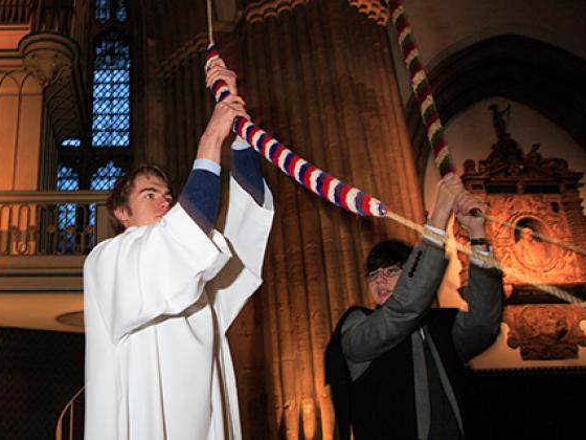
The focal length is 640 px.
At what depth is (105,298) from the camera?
1813 mm

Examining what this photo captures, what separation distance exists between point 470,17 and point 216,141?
8462 millimetres

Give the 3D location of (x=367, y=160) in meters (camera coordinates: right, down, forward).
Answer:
(0.74, -0.59, 6.36)

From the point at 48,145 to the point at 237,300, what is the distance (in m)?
9.74

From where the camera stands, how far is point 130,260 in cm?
176

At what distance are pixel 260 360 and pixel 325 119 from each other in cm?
253

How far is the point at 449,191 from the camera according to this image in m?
2.04

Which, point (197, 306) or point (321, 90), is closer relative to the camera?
point (197, 306)

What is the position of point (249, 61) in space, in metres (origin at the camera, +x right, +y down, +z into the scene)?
(-0.49, -1.79, 7.18)

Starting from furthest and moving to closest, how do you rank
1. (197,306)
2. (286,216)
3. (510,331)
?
1. (510,331)
2. (286,216)
3. (197,306)

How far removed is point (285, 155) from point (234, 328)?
4946mm

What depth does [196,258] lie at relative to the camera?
5.57 feet

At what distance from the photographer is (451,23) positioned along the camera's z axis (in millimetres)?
9289

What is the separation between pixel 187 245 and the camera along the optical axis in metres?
1.70

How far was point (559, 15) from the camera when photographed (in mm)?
9545

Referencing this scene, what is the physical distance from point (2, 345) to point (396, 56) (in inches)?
283

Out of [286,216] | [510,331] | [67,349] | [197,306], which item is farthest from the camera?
[67,349]

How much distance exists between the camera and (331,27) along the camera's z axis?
6.97 meters

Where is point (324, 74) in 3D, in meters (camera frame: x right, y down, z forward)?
(0.34, -1.54, 6.77)

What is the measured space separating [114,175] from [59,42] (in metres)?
2.97

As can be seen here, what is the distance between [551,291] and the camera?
1.59 m

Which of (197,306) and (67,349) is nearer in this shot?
(197,306)

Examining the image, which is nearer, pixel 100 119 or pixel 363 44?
pixel 363 44
